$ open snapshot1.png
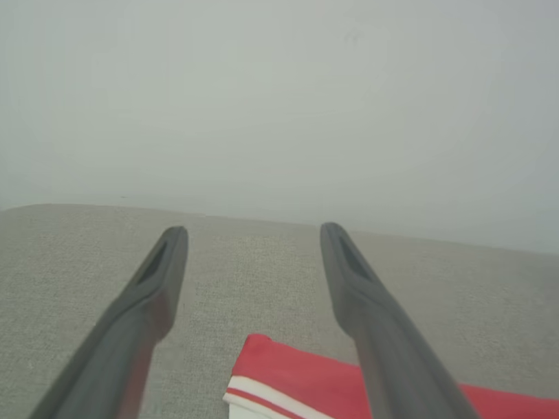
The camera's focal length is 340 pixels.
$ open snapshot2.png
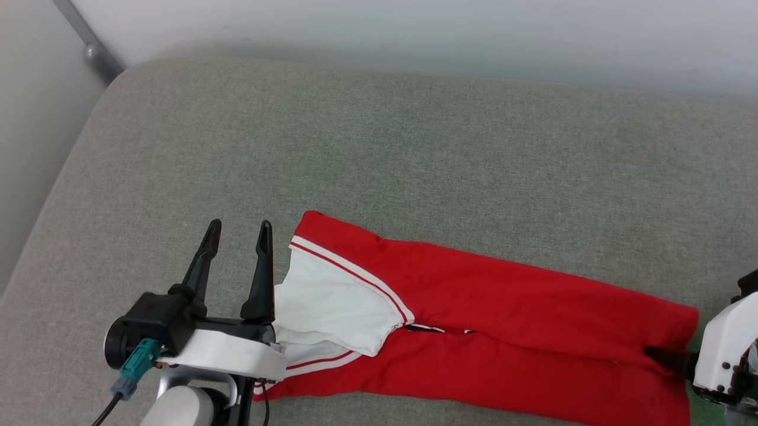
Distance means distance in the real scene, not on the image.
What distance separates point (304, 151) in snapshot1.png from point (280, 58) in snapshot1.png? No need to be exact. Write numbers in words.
Six inches
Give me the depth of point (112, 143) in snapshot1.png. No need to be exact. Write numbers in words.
Twenty-three inches
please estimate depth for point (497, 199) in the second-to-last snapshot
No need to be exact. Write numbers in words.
Twenty-six inches
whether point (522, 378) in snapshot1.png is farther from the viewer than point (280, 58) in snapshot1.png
Nope
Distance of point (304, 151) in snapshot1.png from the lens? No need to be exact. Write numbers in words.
Twenty-four inches
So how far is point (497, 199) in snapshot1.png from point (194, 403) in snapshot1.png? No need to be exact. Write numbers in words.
Twenty-six inches
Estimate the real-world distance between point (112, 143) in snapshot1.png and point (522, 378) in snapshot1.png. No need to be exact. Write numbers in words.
Twenty-five inches
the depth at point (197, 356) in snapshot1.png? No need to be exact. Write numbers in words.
Ten inches
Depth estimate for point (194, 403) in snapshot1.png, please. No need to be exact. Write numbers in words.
Nine inches
